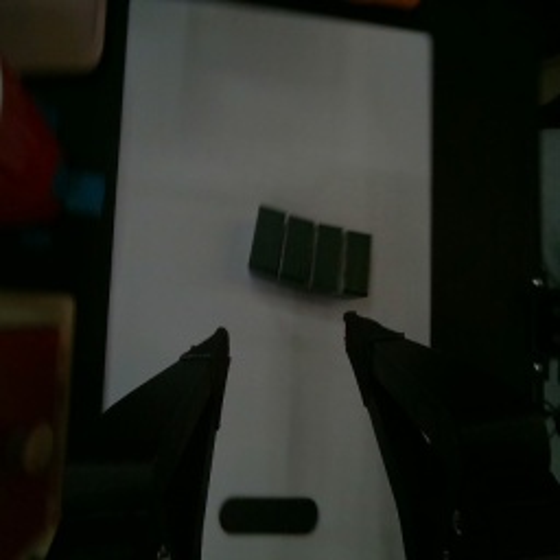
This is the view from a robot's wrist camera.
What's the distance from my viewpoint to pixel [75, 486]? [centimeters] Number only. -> 6.9
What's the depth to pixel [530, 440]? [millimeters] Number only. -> 72
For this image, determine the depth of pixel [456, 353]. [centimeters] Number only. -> 27.8
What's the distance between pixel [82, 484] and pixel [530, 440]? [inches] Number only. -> 3.7
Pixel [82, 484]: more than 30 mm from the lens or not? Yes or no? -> yes
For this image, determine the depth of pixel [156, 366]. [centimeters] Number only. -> 25.4
